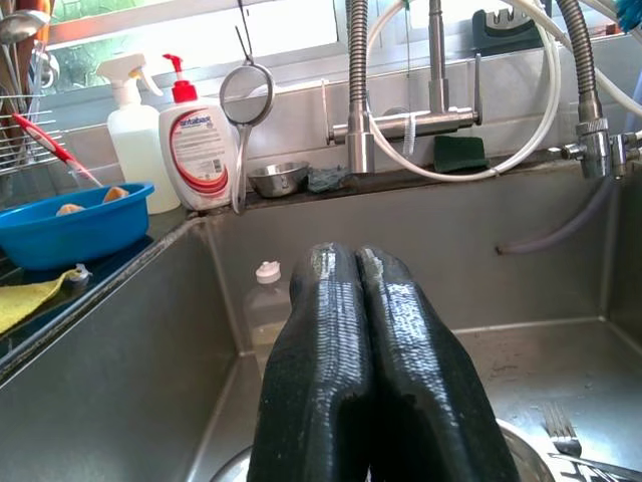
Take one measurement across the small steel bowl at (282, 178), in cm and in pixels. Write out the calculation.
True span ≈ 7.3 cm
Edges: (252, 184), (307, 175)
Span in pixels = √((307 − 252)² + (184 − 175)²) = 56 px
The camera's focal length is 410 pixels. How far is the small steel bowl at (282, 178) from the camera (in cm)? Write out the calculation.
Depth = focal length × true span / span in pixels = 410 × 7.3 / 56 = 53.4 cm
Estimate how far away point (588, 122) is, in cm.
36.1
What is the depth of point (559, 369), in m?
0.482
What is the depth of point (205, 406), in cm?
47.6
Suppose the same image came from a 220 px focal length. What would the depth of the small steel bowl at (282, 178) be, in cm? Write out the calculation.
Depth = focal length × true span / span in pixels = 220 × 7.3 / 56 = 28.7 cm
